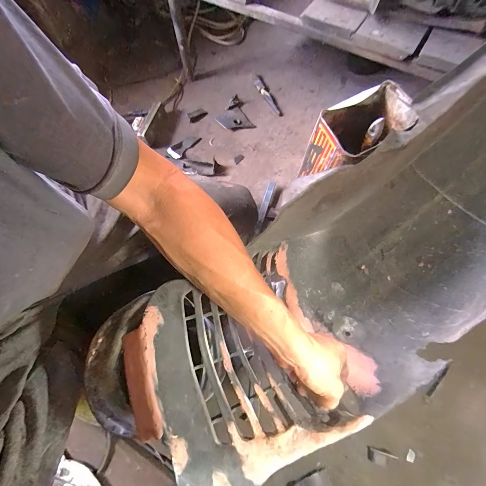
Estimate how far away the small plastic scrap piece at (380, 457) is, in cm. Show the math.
Edge pixels: (366, 451), (398, 458)
Real size ≈ 5.7 cm
Size in pixels = √((398 − 366)² + (458 − 451)²) = 33 px
Focal length ≈ 270 px
Depth = focal length × real size / size in pixels = 270 × 5.7 / 33 = 46.6 cm
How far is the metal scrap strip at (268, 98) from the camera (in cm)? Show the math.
Edge pixels: (255, 74), (281, 116)
Real size ≈ 14.6 cm
Size in pixels = √((281 − 255)² + (116 − 74)²) = 49 px
Depth = focal length × real size / size in pixels = 270 × 14.6 / 49 = 80.4 cm
